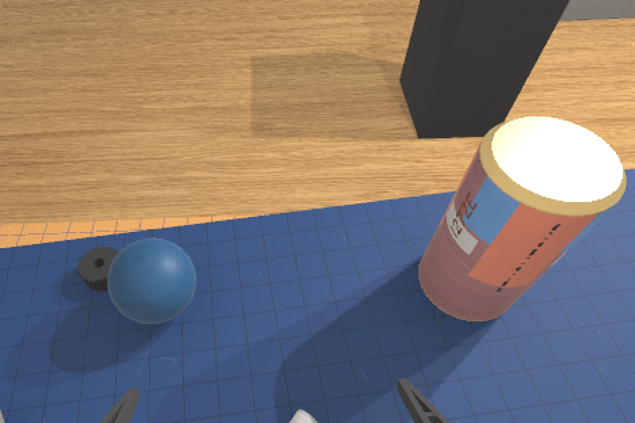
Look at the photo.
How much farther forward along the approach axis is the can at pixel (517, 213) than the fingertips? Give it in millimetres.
about 72mm
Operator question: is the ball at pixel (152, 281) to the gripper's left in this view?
yes
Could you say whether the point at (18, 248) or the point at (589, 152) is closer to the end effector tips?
the point at (589, 152)
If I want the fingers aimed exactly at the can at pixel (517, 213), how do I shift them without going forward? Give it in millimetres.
right: 119mm, then up: 46mm
